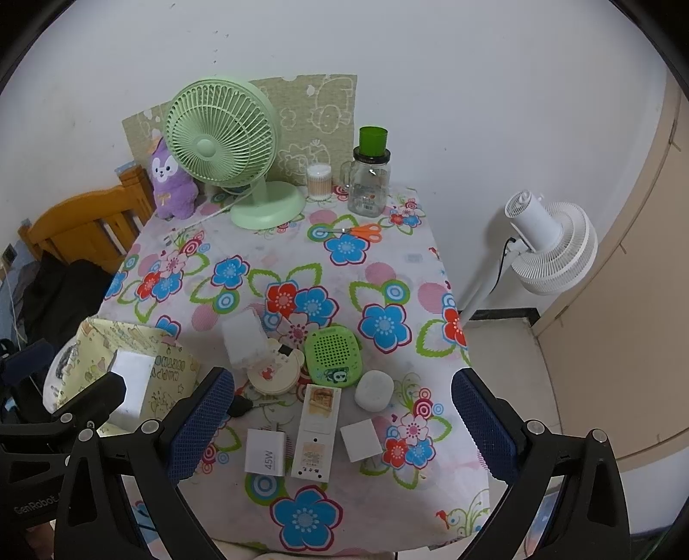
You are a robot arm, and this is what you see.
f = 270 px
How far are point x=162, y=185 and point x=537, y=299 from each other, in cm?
A string stretched from point x=162, y=185 to point x=537, y=299 would measure 157.6cm.
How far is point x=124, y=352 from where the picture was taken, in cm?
Along the camera's viewing axis, point x=124, y=352 is 32.7cm out.
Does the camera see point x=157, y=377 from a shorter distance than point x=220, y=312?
yep
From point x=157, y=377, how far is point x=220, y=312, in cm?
Point x=157, y=377 and point x=220, y=312 are 17.5cm apart.
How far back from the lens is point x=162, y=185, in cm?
From where the picture was taken, point x=162, y=185 is about 47.8cm away.
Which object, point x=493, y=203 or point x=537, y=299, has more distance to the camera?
Of point x=493, y=203 and point x=537, y=299, the camera is farther from point x=537, y=299.
